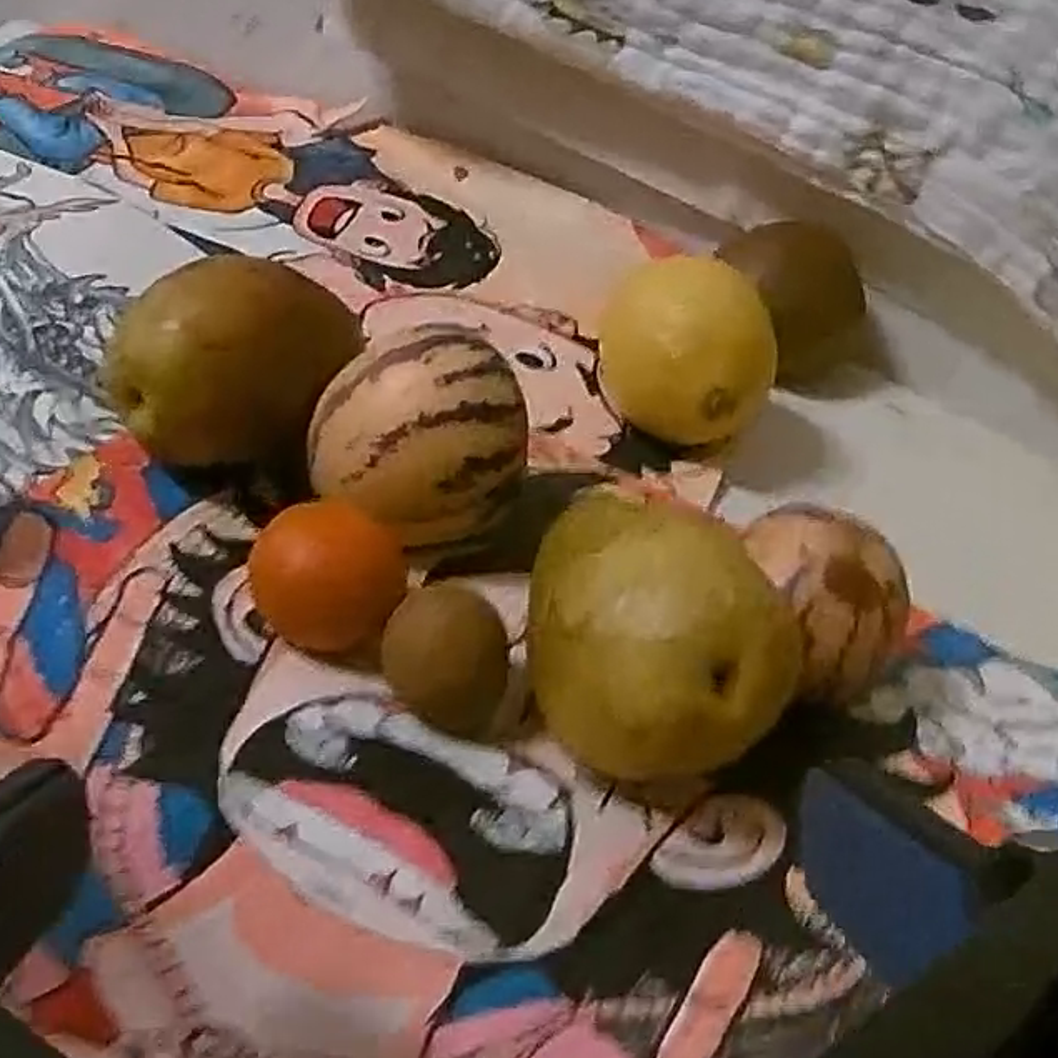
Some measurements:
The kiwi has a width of 3 centimeters.
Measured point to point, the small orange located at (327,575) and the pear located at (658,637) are 7 centimeters apart.
